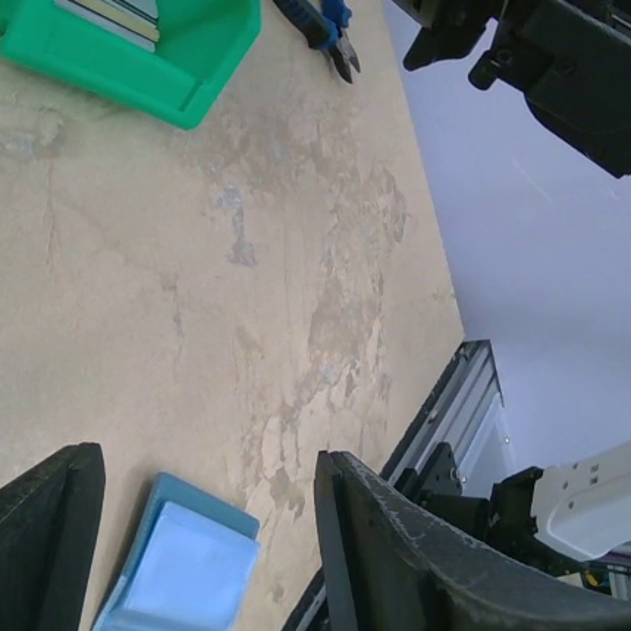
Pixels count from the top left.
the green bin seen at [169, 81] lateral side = left
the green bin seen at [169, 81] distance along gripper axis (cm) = 25.3
